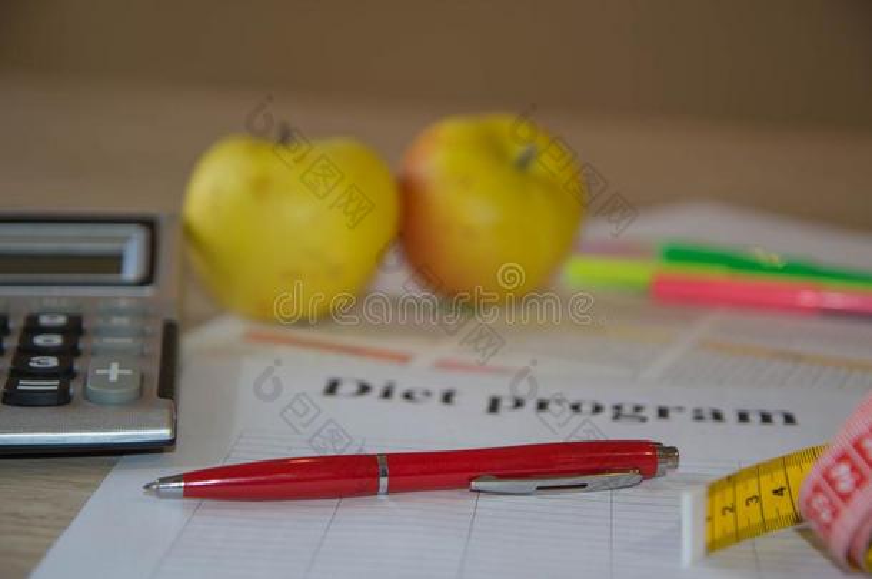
the measuring tape @ (x=792, y=498) z-depth: 481 mm
the red and yellow apple @ (x=489, y=205) observed depth: 643 mm
the surface at (x=832, y=360) to the red ballpoint pen @ (x=430, y=471) depth separation: 128 mm
distance camera to the surface at (x=719, y=348): 634 mm
the pen clip @ (x=555, y=483) camera depth: 495 mm
the yellow apple @ (x=289, y=222) depth (from camera): 627 mm
